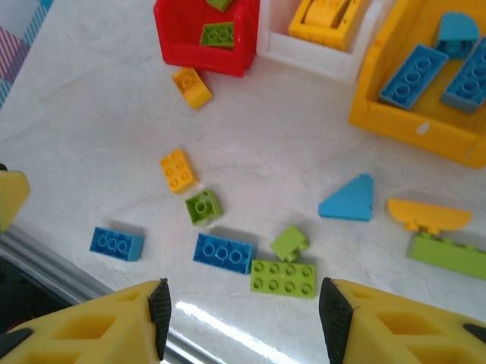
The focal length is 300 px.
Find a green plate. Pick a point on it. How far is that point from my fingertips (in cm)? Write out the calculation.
Where the fingertips would meet: at (244, 295), depth ≈ 9.3 cm
Green plate: at (283, 277), depth ≈ 29.3 cm
Forward = object depth − fingertip depth = 29.3 − 9.3 = 20.0 cm
Right of the fingertips ≈ 4.2 cm
Down from the fingertips ≈ 5.8 cm
Straight-line distance = √(forward² + right² + down²) = √(20.0² + 4.2² + 5.8²) = 21.2 cm
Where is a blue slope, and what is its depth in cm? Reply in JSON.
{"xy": [349, 201], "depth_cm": 27.6}
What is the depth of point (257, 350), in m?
0.30
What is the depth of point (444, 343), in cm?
5.6
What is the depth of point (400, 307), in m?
0.07
